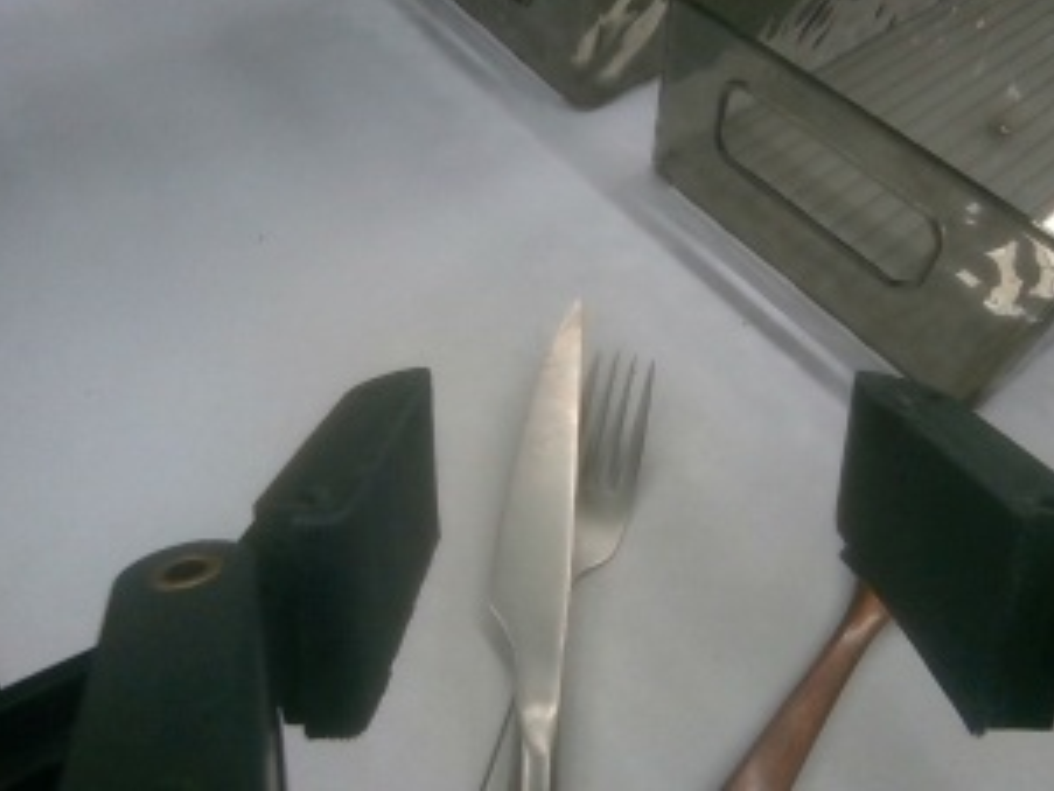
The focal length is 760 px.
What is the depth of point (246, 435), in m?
0.238
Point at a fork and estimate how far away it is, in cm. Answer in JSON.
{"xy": [614, 404], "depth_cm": 24.4}
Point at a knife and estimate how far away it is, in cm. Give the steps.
Position in the image: (537, 526)
Edge pixels: (497, 542), (571, 547)
Span in pixels = √((571 − 497)² + (547 − 542)²) = 74 px
True span ≈ 2.0 cm
Depth = focal length × true span / span in pixels = 760 × 2.0 / 74 = 20.5 cm
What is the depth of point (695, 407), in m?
0.243
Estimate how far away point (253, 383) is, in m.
0.249
